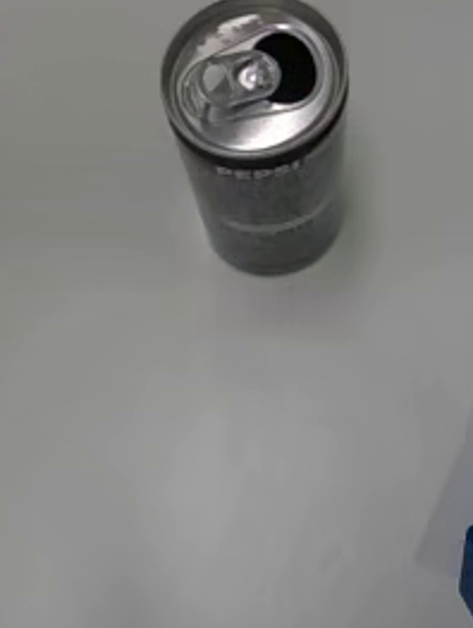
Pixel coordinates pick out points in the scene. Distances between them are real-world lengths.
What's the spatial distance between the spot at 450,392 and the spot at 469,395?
Around 0.6 centimetres.
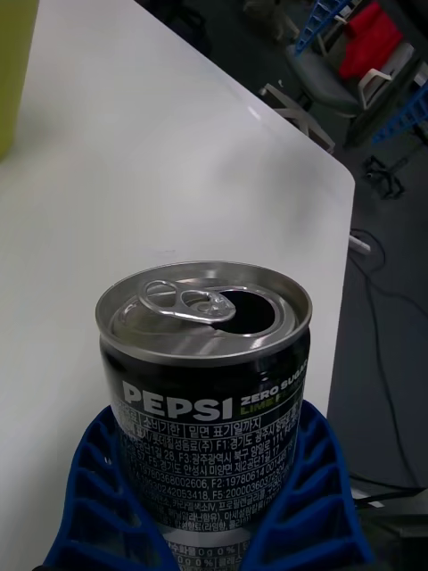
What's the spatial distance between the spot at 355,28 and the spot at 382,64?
Around 28.7 centimetres.
